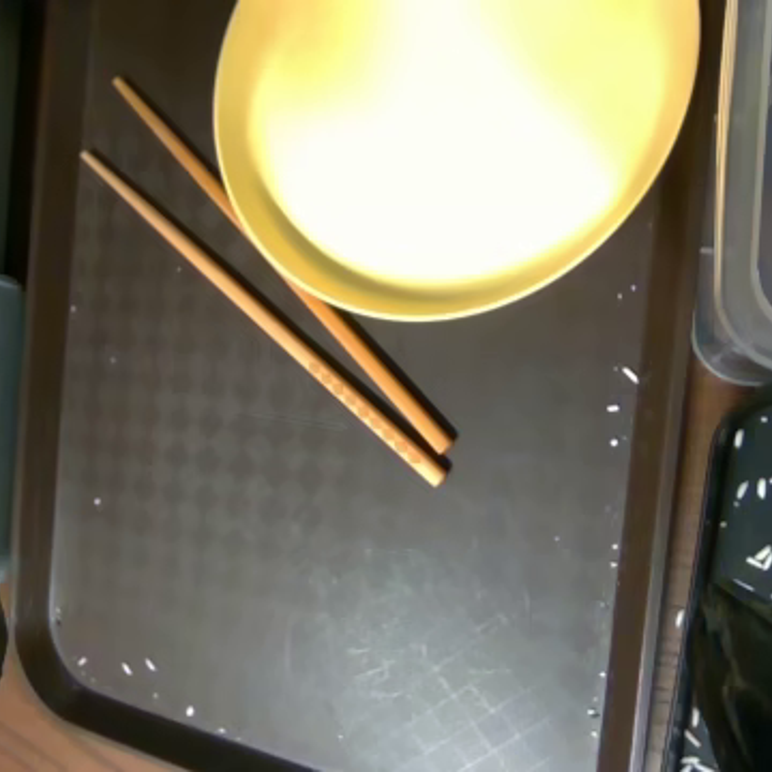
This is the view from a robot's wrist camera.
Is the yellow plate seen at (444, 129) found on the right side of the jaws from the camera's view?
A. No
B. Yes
B.
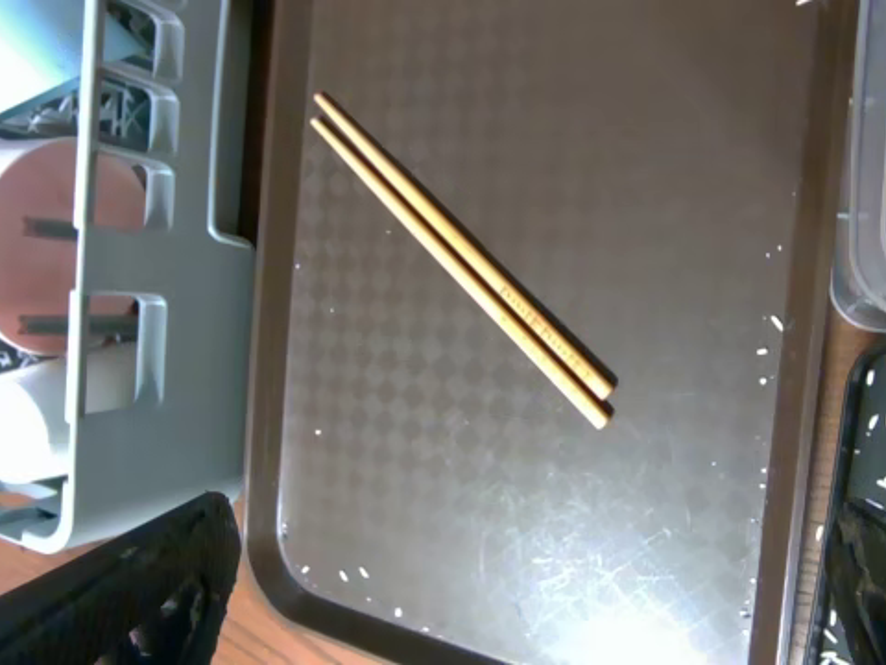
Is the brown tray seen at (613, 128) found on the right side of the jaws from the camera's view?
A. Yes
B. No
A.
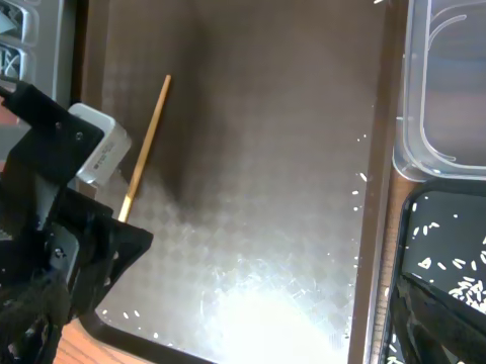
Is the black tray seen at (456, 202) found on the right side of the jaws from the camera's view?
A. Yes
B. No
A.
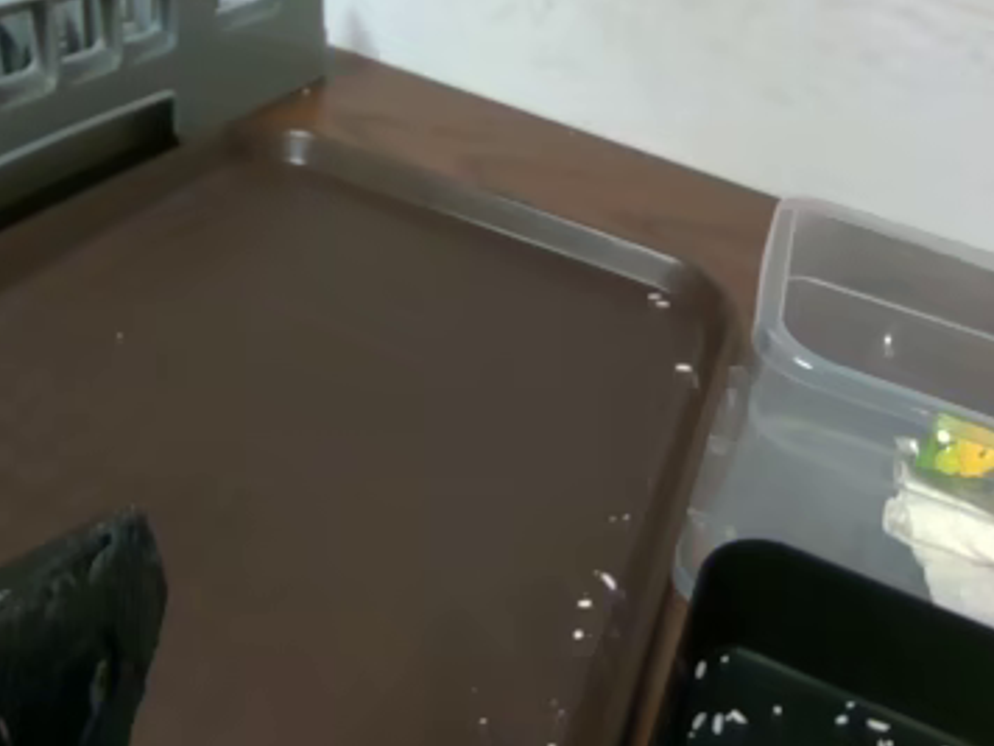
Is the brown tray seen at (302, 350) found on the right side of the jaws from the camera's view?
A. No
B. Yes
A.
